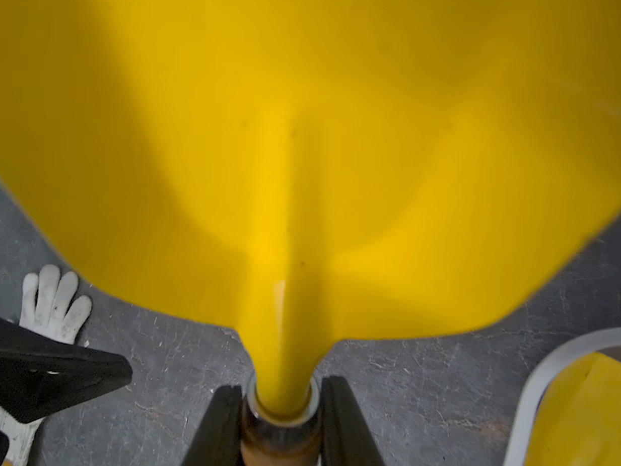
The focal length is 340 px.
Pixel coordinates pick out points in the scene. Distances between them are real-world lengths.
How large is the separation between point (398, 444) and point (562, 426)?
92mm

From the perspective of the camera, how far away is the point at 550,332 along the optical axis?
0.217m

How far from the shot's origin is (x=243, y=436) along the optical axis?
74mm

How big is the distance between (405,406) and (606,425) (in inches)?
3.86

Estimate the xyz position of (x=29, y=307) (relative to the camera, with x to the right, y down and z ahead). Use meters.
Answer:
(-0.347, 0.086, 0.388)

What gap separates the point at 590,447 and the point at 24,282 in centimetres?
54.7

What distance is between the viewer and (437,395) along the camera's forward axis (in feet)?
0.756

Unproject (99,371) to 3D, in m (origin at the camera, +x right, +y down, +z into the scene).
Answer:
(-0.105, 0.064, 0.161)

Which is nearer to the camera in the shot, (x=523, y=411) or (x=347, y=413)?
(x=347, y=413)

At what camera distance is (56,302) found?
0.371 m

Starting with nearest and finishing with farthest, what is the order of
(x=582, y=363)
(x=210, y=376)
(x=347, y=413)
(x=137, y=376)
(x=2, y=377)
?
1. (x=347, y=413)
2. (x=2, y=377)
3. (x=582, y=363)
4. (x=210, y=376)
5. (x=137, y=376)

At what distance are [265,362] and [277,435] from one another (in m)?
0.013

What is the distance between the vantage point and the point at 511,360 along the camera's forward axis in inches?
8.68

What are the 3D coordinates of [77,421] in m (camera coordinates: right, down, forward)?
(-0.242, 0.181, 0.335)

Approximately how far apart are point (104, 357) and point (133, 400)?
0.623 ft

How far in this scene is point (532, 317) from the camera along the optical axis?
22.1 cm

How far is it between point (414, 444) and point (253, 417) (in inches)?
7.75

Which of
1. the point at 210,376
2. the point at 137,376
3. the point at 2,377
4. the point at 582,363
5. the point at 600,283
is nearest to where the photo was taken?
the point at 2,377

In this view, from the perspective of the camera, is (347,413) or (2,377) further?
(2,377)

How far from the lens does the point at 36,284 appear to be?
0.394m

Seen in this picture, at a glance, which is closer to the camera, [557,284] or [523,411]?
[523,411]

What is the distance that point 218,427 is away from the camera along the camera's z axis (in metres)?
0.067

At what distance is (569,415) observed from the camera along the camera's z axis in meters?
0.182
